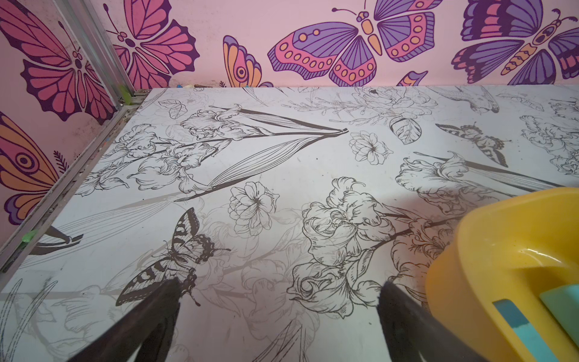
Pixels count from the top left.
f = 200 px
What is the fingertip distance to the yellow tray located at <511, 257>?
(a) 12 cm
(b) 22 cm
b

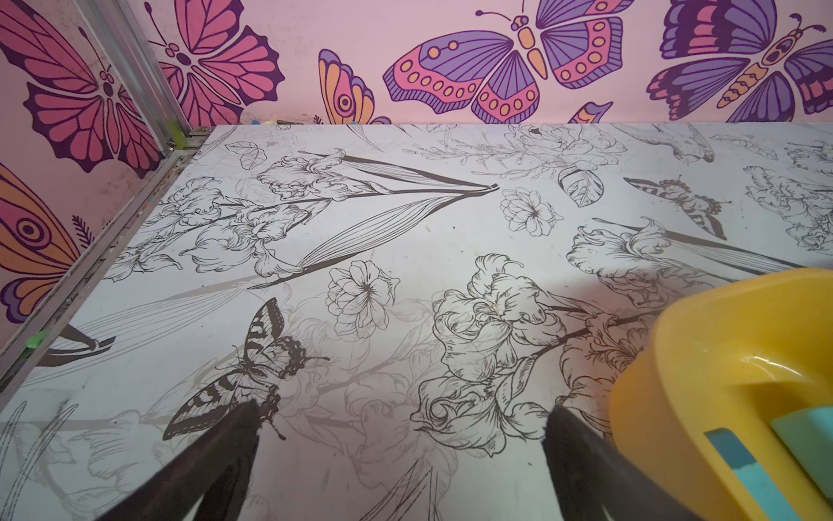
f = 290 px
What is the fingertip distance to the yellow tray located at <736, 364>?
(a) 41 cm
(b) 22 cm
b

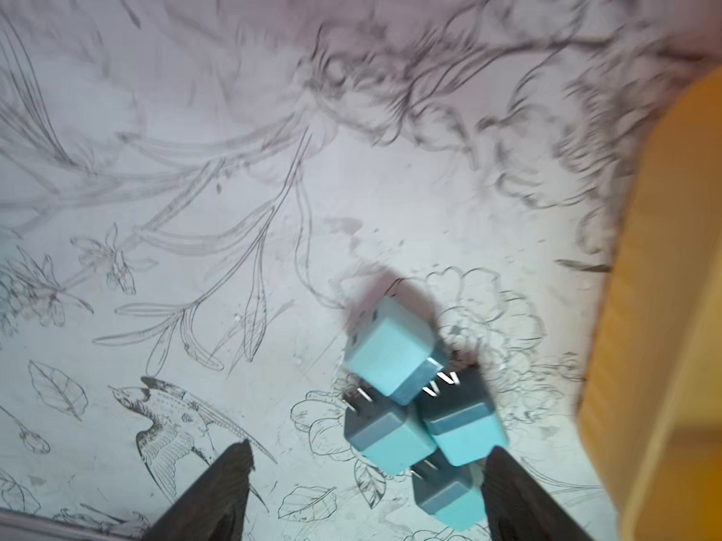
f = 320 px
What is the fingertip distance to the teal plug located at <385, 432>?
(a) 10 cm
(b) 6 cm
a

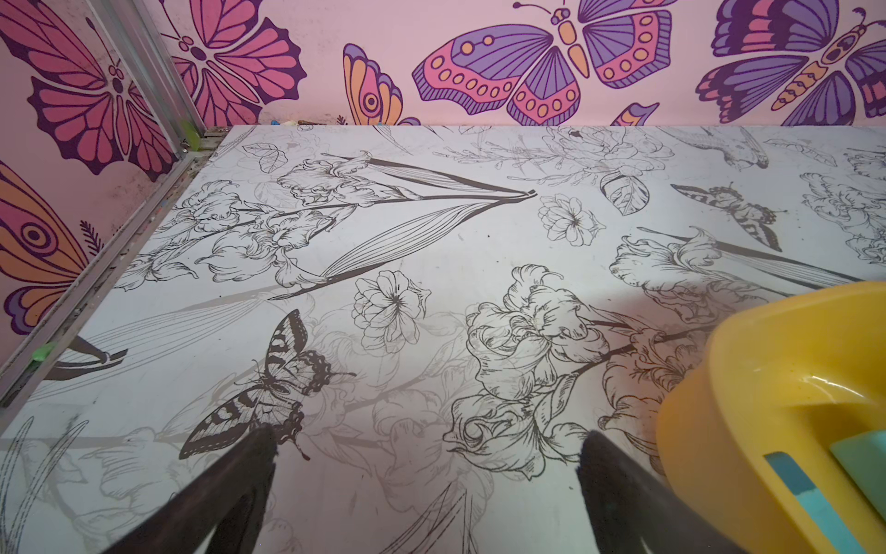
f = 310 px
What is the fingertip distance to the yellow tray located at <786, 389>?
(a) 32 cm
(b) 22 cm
b

